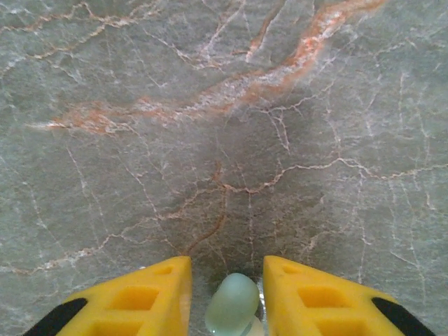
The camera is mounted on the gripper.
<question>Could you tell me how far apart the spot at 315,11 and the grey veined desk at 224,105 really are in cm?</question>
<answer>3.8</answer>
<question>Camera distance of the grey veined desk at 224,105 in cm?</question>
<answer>8.7</answer>
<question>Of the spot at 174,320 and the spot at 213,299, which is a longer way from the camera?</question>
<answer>spot at 213,299</answer>
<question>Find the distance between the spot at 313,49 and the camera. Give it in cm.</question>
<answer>8.1</answer>
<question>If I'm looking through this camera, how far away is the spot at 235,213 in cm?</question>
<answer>9.3</answer>
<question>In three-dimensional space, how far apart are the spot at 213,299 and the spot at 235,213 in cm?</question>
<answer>2.9</answer>
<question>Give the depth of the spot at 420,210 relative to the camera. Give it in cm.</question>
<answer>8.5</answer>
